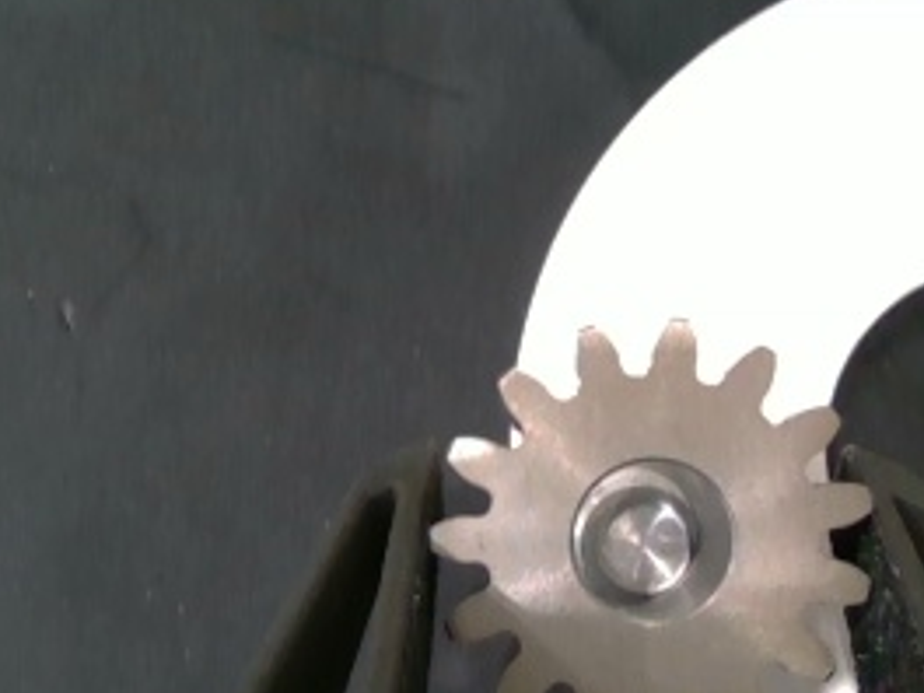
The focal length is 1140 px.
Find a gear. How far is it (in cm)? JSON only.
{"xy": [652, 544], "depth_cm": 11.0}
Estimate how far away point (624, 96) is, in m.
0.169
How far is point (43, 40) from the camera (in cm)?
16.8
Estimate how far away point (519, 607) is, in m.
0.109
